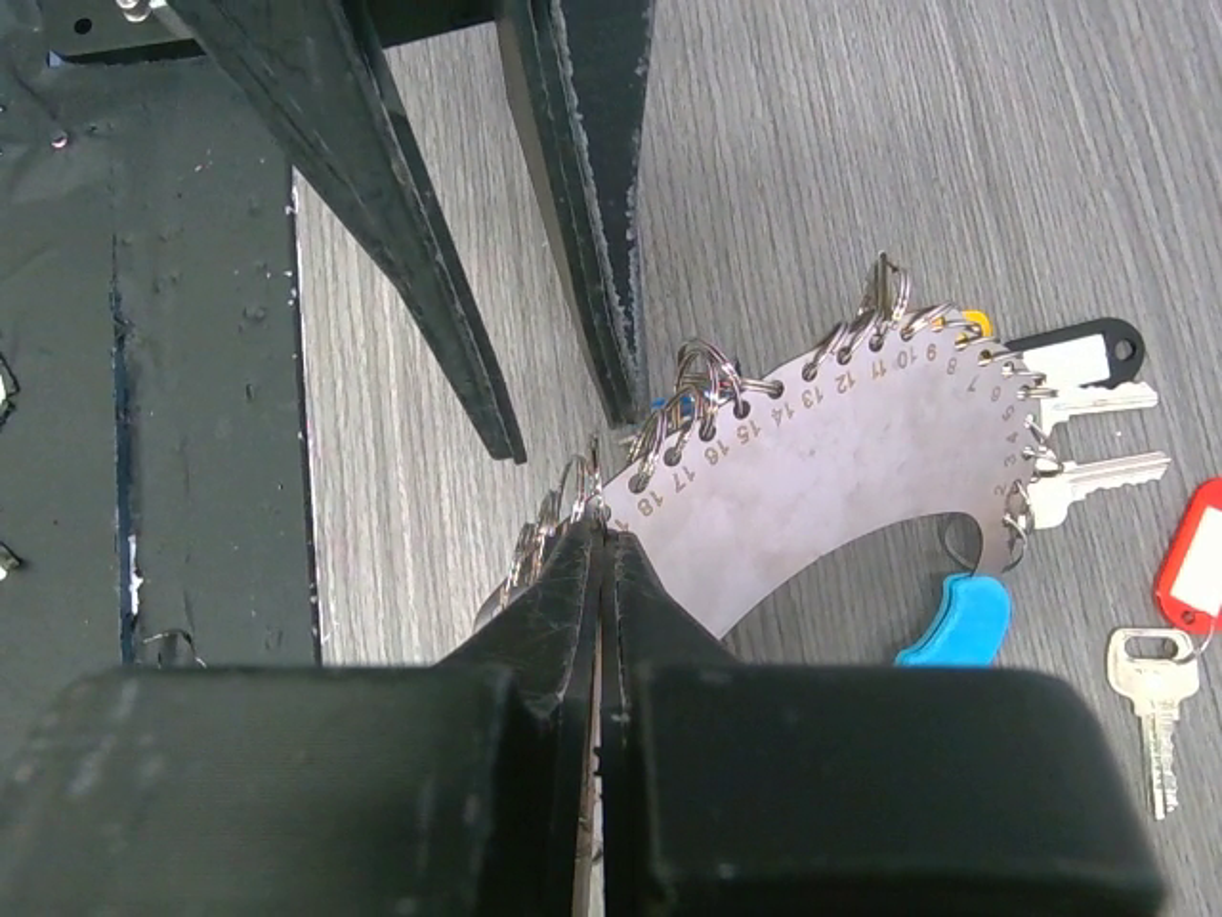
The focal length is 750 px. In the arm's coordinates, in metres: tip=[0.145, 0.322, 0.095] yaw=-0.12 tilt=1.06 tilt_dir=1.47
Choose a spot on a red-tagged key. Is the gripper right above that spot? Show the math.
Red-tagged key: at (1190, 577)
Where the gripper would land: (615, 564)
Error right in the picture ≈ 0.167 m
Error up in the picture ≈ -0.004 m
Picture right, in the arm's axes = (cos(yaw), sin(yaw)) = (cos(-0.12), sin(-0.12)) = (0.993, -0.120)
Picture up, in the arm's axes = (-sin(yaw), cos(yaw)) = (0.120, 0.993)
Move = error right · picture right + error up · picture up = 0.167 · (0.993, -0.120) + (-0.004) · (0.120, 0.993) = (0.165, -0.024) m
Goal = tip + move = (0.145, 0.322) + (0.165, -0.024) = (0.310, 0.298) m
Distance to move = √(0.165² + (-0.024)²) = 0.167 m
Lined up (within 0.02 m)? 0.167 ≥ 0.02, so no
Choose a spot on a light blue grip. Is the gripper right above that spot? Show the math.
Light blue grip: at (965, 635)
Where the gripper would land: (615, 564)
Error right in the picture ≈ 0.097 m
Error up in the picture ≈ -0.021 m
Picture right, in the arm's axes = (cos(yaw), sin(yaw)) = (cos(-0.12), sin(-0.12)) = (0.993, -0.120)
Picture up, in the arm's axes = (-sin(yaw), cos(yaw)) = (0.120, 0.993)
Move = error right · picture right + error up · picture up = 0.097 · (0.993, -0.120) + (-0.021) · (0.120, 0.993) = (0.094, -0.032) m
Goal = tip + move = (0.145, 0.322) + (0.094, -0.032) = (0.239, 0.290) m
Distance to move = √(0.094² + (-0.032)²) = 0.099 m
Lined up (within 0.02 m)? 0.099 ≥ 0.02, so no
